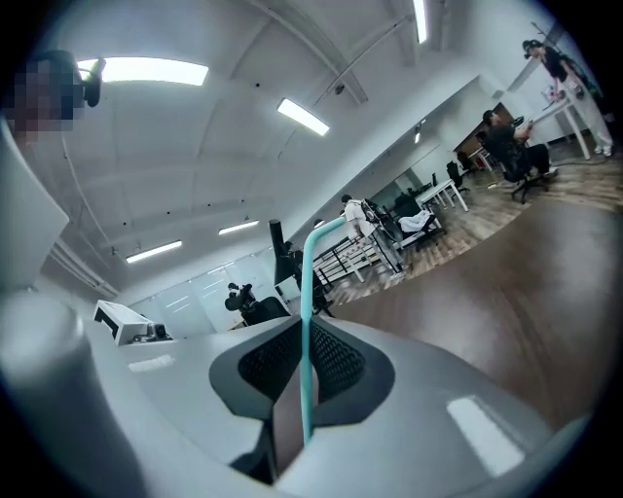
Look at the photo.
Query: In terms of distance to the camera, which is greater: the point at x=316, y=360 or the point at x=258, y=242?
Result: point at x=258, y=242
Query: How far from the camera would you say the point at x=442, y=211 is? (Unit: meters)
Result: 3.22
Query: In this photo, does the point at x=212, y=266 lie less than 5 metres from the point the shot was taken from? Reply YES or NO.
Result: YES.
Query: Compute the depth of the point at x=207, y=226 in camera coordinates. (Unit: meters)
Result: 3.86
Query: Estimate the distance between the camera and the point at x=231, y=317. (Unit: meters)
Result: 3.37
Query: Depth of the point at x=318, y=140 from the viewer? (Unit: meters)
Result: 3.23
